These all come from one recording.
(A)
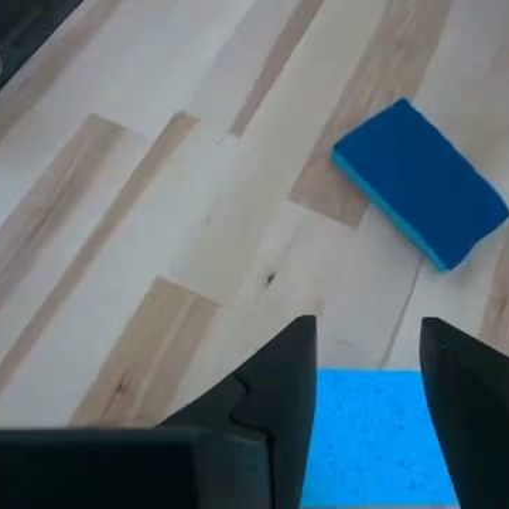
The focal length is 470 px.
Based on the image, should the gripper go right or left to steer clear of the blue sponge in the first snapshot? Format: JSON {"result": "left"}
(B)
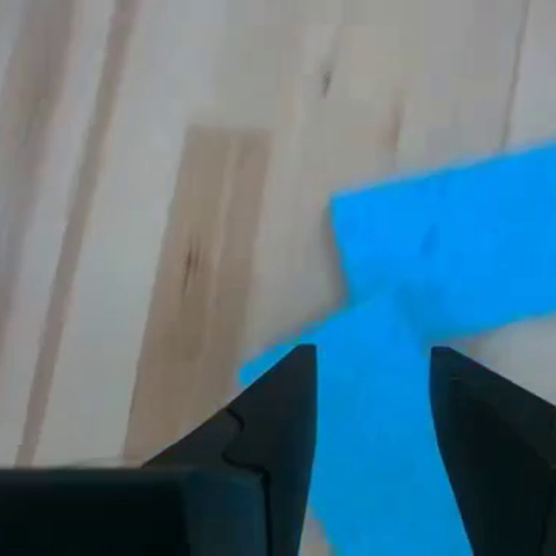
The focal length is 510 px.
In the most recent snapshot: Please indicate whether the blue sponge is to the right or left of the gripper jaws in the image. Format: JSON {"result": "right"}
